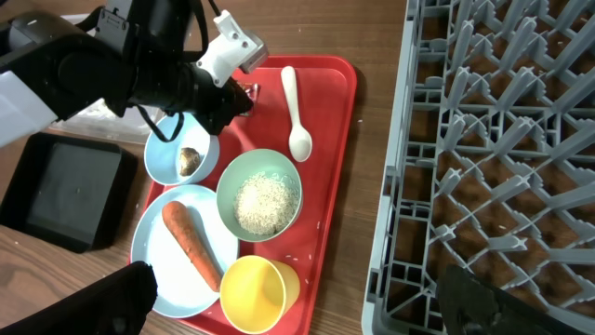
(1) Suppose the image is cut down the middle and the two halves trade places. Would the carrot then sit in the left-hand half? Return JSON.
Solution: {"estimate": "no"}
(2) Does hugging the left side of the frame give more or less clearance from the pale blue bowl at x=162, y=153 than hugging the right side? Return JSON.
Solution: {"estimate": "less"}
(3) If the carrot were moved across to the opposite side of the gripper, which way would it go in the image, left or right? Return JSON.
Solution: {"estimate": "right"}
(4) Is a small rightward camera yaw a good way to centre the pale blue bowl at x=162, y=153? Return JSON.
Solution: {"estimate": "no"}
